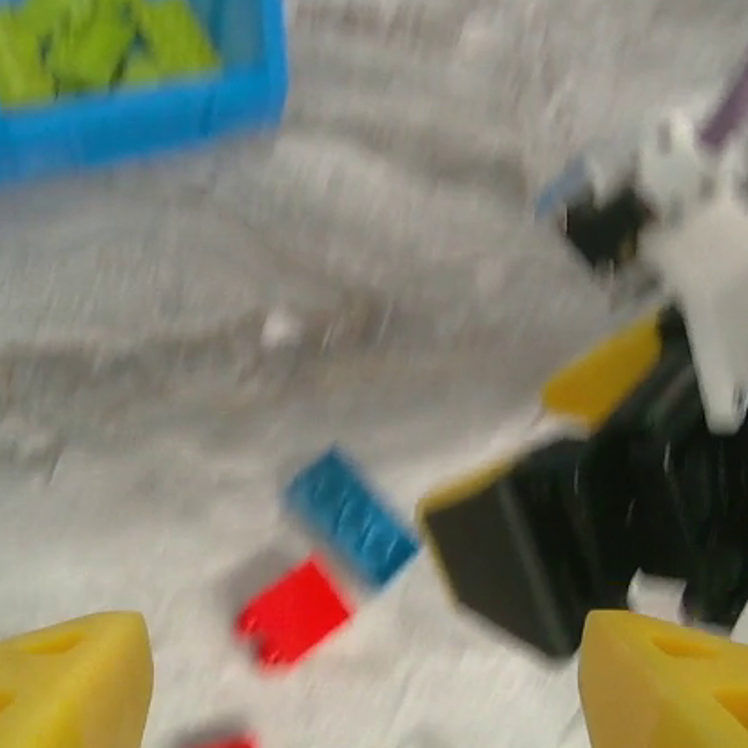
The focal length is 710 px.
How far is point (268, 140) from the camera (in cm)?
42.1
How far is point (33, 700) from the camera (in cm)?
6.6
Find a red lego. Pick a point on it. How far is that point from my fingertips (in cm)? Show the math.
Where the fingertips would meet: at (364, 650), depth: about 9.3 cm
Red lego: at (299, 609), depth: about 29.4 cm
Ahead = object depth - fingertip depth = 29.4 - 9.3 = 20.1 cm
Right of the fingertips: about -2.4 cm
Down from the fingertips: about 5.9 cm
Straight-line distance = sqrt(ahead^2 + right^2 + down^2) = sqrt(20.1^2 + (-2.4)^2 + 5.9^2) = 21.1 cm
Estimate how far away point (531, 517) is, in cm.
18.4
